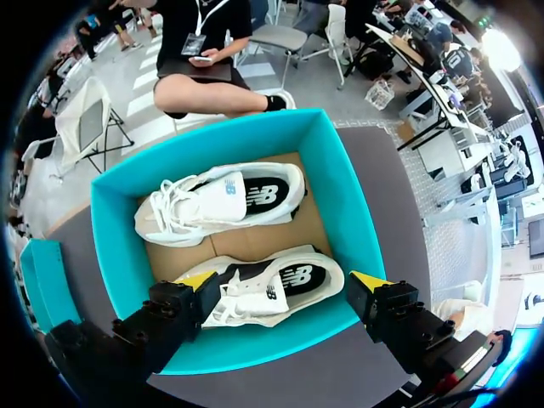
Measured from the camera, the farther of pixel (229, 314) and pixel (287, 120) is pixel (287, 120).
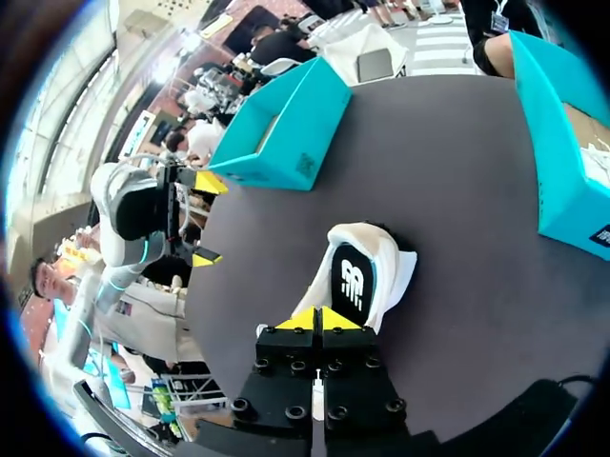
Measured from the camera, the farther of pixel (323, 72) and pixel (199, 186) is pixel (323, 72).
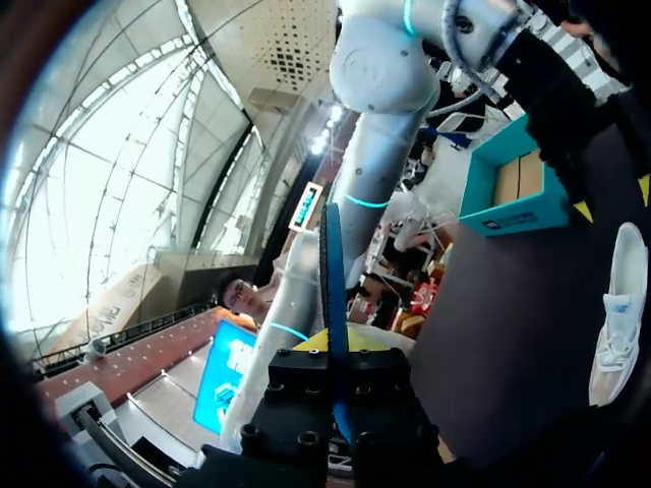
Measured from the camera, the farther of pixel (180, 305) and pixel (230, 245) is pixel (230, 245).
